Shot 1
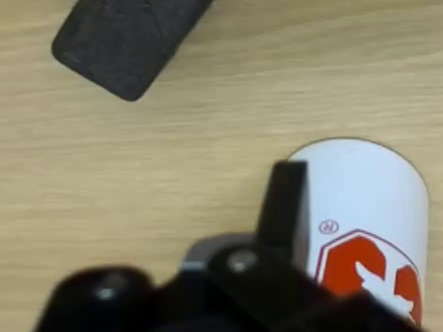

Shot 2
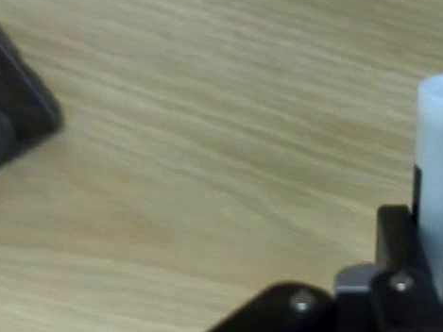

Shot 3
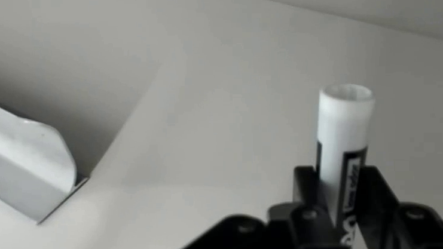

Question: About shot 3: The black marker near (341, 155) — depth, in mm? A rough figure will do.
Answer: About 146 mm.

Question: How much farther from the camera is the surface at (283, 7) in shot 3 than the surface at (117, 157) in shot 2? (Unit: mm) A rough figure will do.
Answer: 139 mm.

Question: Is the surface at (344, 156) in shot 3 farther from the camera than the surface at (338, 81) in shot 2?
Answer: Nope.

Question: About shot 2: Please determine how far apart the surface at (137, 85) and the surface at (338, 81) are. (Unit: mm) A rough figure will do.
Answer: About 76 mm.

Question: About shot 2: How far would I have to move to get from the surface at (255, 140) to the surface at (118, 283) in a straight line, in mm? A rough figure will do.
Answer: About 93 mm.

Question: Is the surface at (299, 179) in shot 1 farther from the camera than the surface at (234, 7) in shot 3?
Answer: Nope.

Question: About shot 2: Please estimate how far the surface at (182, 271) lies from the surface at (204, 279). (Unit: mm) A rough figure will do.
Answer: About 10 mm.

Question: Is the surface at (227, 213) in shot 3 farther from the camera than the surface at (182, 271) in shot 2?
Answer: Nope.

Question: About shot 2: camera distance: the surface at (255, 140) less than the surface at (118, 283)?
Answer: Yep.

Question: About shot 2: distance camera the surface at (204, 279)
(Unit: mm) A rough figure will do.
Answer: About 295 mm.

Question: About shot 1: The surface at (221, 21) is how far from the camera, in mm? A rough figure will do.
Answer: About 371 mm.

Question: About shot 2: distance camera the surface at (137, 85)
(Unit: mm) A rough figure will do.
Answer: About 269 mm.

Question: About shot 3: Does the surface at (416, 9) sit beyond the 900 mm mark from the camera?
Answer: Nope.

